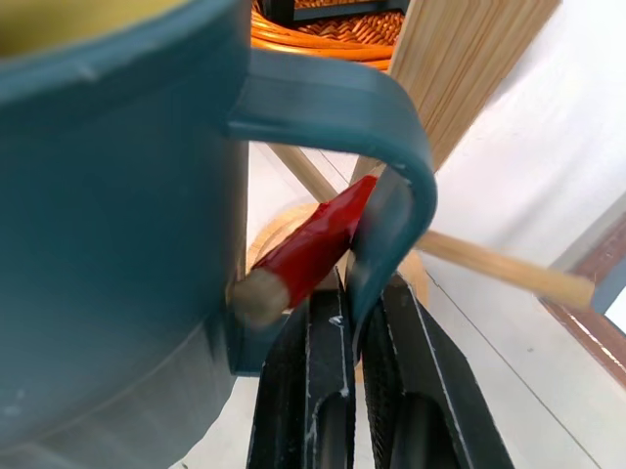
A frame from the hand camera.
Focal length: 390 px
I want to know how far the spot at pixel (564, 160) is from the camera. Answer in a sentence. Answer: I'd estimate 29.7 centimeters.
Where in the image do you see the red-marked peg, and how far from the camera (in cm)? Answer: (311, 243), 7.7 centimeters
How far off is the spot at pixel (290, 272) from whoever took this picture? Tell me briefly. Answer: About 7.5 centimeters.
